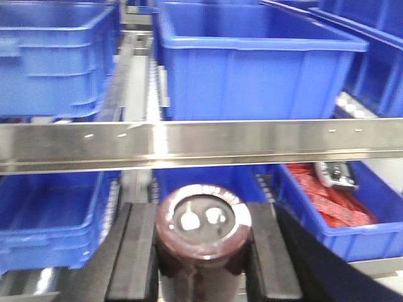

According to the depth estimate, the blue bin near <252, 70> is 0.562 metres from the camera.
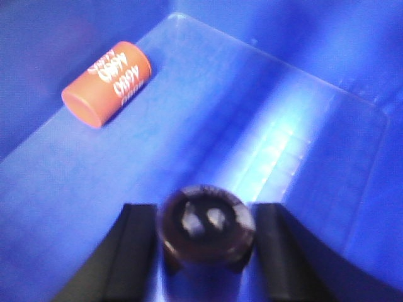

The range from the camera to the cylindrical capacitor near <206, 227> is 0.092 metres.
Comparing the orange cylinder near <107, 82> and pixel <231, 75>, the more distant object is pixel <231, 75>.
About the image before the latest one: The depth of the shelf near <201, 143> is 0.563 metres.
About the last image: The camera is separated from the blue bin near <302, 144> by 0.342 metres.
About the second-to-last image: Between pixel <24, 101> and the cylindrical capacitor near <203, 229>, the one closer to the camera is the cylindrical capacitor near <203, 229>.
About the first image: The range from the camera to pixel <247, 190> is 1.093 metres.
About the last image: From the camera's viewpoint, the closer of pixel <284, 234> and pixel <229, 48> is pixel <284, 234>.
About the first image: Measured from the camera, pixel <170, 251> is 0.085 metres away.
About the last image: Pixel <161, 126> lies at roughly 0.338 metres from the camera.
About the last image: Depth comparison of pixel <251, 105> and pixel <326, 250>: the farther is pixel <251, 105>.
